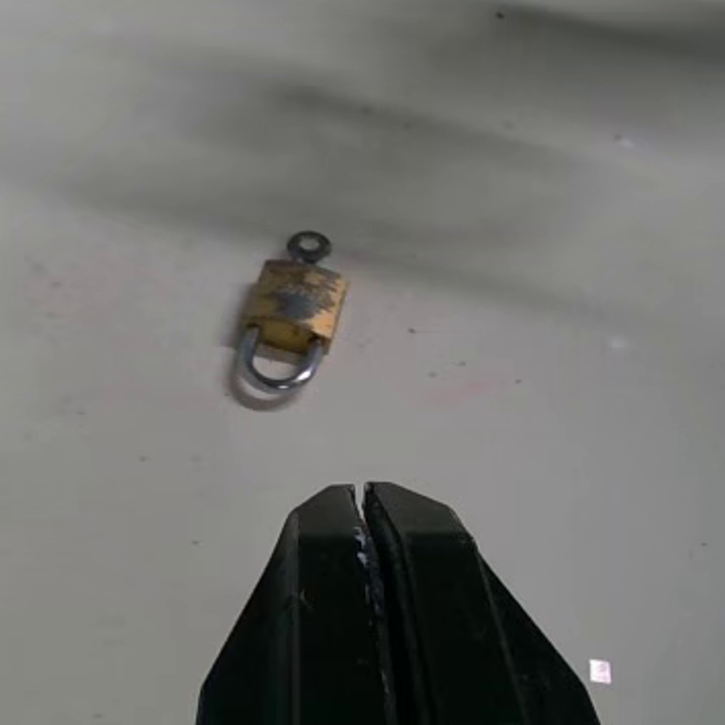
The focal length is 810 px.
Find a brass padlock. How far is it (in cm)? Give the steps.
Position in the image: (297, 297)
Edges: (251, 292), (334, 330)
Span in the image = sqrt((334 - 251)^2 + (330 - 292)^2) = 91 px
Real span: about 2.4 cm
Distance = focal length * real span / span in the image = 810 * 2.4 / 91 = 21.4 cm
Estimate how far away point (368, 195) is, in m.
0.241
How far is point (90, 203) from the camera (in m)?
0.228
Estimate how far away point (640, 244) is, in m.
0.241
